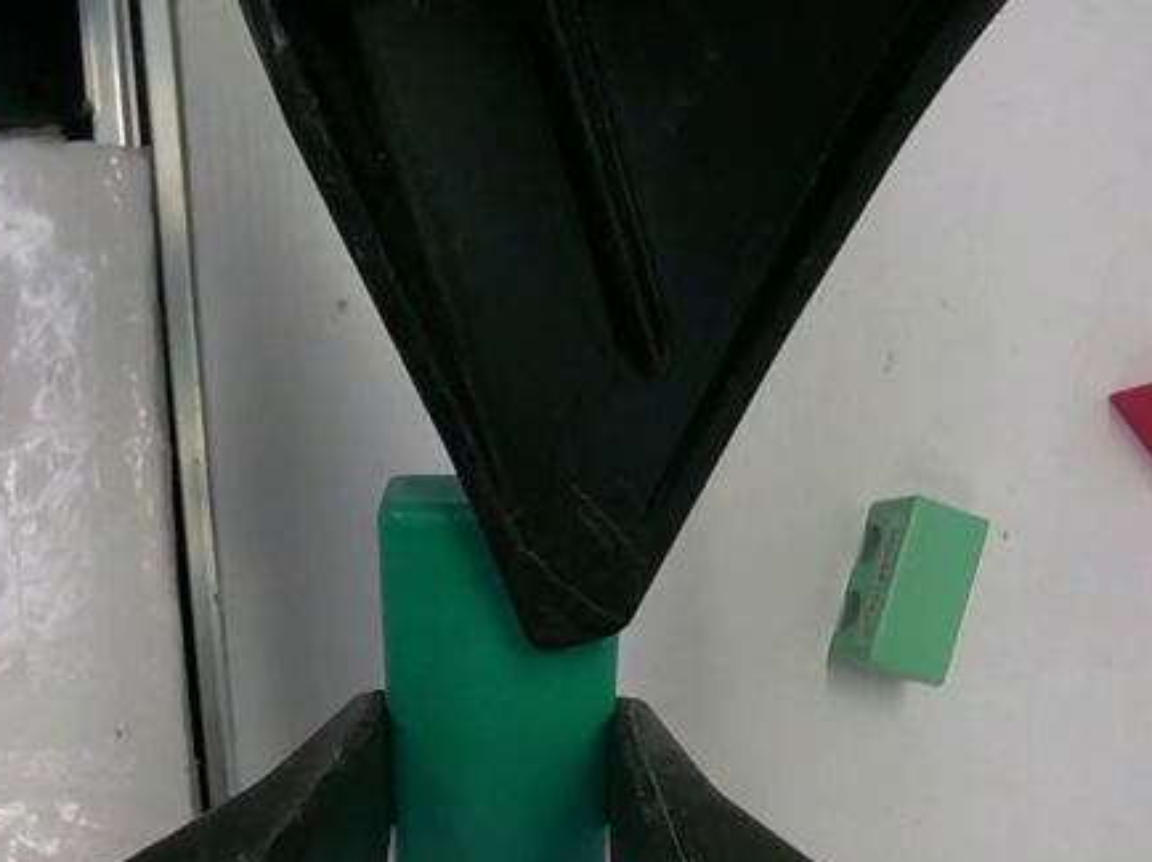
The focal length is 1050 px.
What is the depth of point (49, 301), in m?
0.325
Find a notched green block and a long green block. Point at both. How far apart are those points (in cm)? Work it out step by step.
Notched green block: pixel (909, 587), depth ~ 34.4 cm
Long green block: pixel (497, 720), depth ~ 13.9 cm
Offset in the image plane ~ 12.9 cm
Depth offset = 34.4 - 13.9 = 20.5 cm
Distance = sqrt(offset in the image plane**2 + depth offset**2) = sqrt(12.9**2 + 20.5**2) = 24.2 cm
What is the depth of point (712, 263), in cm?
10.3
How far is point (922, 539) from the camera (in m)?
0.345
